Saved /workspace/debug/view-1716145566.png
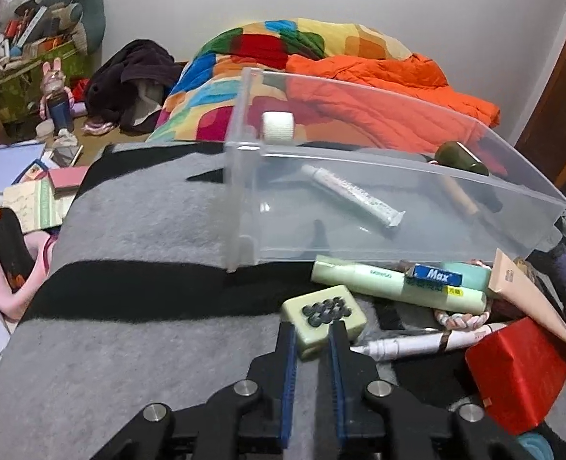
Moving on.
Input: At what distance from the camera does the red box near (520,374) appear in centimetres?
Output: 9.4 cm
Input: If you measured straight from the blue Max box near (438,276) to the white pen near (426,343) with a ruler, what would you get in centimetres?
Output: 3.5 cm
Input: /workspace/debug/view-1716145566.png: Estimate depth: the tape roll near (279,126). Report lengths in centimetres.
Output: 23.8 cm
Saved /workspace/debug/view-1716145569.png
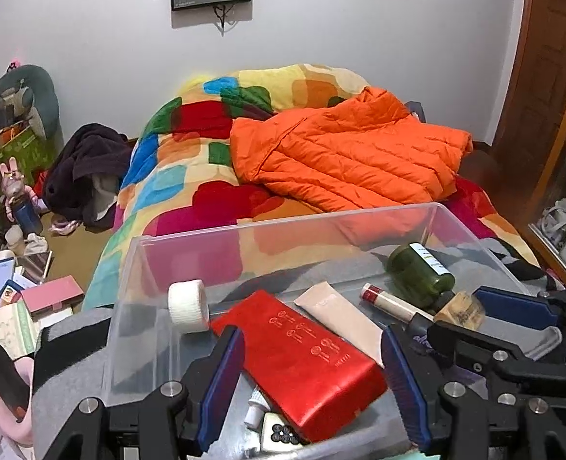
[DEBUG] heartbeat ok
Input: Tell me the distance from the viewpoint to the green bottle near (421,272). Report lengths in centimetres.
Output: 21.9 cm
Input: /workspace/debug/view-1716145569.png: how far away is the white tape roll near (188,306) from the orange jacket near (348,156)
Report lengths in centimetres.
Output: 41.5 cm
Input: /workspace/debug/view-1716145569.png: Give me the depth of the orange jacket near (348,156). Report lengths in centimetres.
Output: 52.1 cm
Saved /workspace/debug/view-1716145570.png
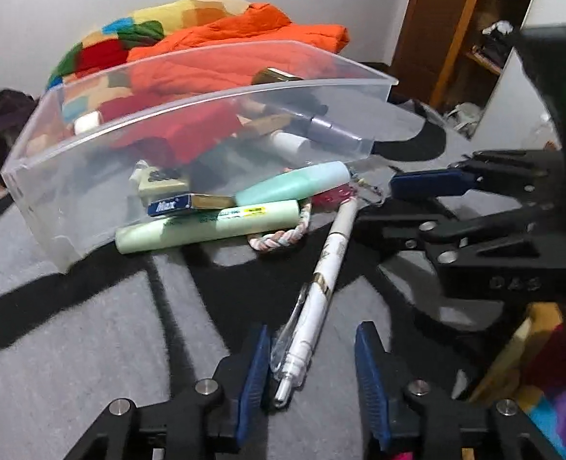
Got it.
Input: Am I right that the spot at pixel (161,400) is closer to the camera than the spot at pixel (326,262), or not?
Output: Yes
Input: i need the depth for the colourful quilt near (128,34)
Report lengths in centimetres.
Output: 64.0 cm
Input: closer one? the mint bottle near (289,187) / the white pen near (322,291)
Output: The white pen
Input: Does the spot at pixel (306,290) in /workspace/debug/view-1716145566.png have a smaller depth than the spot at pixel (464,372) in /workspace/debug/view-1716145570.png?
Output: No
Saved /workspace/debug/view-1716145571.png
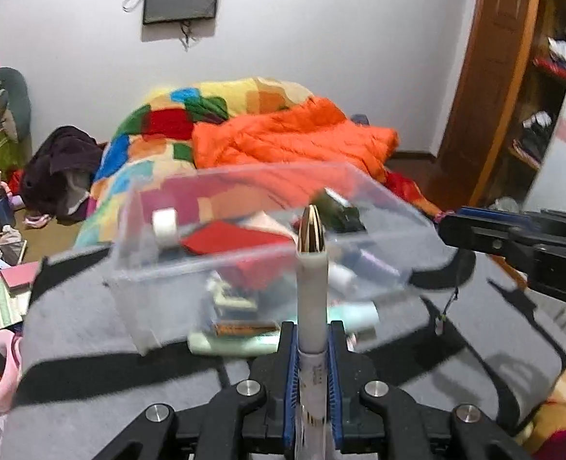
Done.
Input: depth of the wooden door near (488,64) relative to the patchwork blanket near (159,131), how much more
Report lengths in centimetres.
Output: 81.7 cm
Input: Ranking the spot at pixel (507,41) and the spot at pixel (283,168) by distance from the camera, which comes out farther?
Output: The spot at pixel (507,41)
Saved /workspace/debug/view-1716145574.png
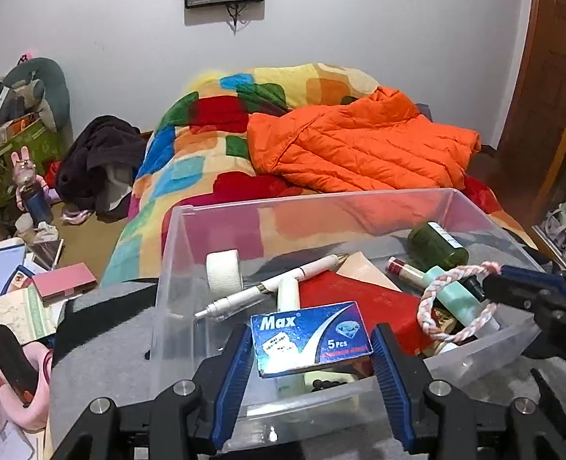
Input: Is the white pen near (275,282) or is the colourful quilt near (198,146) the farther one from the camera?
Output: The colourful quilt
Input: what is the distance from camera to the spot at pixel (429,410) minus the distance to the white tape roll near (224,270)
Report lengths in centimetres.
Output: -15.5 cm
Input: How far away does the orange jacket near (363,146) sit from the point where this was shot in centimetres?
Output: 54.0 cm
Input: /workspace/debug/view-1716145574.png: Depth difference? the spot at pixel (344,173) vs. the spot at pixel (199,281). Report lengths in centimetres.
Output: 29.1 cm
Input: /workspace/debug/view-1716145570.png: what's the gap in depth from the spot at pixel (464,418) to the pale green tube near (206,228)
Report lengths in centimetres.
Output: 10.5 cm
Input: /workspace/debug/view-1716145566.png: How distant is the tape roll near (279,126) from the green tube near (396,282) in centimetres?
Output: 15.7 cm
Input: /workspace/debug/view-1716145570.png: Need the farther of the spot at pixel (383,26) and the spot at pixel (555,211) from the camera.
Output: The spot at pixel (383,26)
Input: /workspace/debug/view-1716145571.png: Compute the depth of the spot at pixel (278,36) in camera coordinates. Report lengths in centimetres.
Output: 152.2 cm
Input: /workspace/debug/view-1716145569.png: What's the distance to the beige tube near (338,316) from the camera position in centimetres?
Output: 21.8 cm
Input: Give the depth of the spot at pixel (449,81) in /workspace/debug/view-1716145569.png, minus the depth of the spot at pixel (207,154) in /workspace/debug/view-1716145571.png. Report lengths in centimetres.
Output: 98.6 cm
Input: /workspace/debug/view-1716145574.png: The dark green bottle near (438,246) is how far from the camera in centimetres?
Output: 23.9 cm
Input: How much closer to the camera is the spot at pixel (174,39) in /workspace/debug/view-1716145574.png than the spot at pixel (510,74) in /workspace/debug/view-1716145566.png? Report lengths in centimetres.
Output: 21.4 cm
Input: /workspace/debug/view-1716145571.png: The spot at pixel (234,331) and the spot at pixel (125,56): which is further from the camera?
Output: The spot at pixel (125,56)
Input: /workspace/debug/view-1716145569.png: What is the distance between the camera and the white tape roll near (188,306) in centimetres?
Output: 20.0 cm
